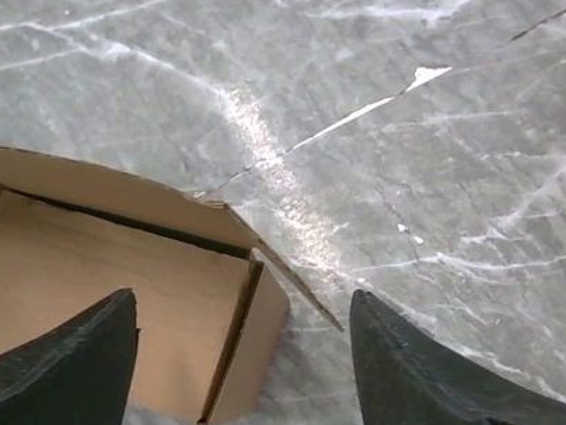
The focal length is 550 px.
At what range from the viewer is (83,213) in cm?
20.7

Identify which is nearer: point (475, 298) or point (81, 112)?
point (475, 298)

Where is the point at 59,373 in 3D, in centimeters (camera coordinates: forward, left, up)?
(9.2, 3.9, -2.8)

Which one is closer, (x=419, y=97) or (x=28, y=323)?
(x=28, y=323)

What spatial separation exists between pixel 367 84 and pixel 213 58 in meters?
0.094

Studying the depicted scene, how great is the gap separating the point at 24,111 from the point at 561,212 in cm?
31.6

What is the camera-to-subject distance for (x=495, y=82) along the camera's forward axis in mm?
314

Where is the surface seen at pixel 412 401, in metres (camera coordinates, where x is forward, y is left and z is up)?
(0.090, -0.021, -0.031)

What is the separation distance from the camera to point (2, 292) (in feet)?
0.659

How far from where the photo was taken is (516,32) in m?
0.321

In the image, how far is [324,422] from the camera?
0.271 meters

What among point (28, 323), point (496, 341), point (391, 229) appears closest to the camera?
point (28, 323)

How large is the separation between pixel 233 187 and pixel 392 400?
21.9 cm

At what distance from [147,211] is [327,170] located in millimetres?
148

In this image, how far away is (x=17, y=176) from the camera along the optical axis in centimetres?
17.9

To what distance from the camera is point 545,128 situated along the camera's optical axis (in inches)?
11.94

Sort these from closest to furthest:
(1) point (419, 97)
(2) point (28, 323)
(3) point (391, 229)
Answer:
(2) point (28, 323), (3) point (391, 229), (1) point (419, 97)

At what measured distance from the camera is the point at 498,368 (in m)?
0.271

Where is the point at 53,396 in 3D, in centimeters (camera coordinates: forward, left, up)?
(9.0, 3.9, -3.1)

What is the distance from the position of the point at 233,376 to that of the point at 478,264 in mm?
151

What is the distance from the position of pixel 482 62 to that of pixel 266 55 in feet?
0.405

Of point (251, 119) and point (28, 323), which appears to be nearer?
point (28, 323)

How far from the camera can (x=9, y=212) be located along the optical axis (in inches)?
8.22
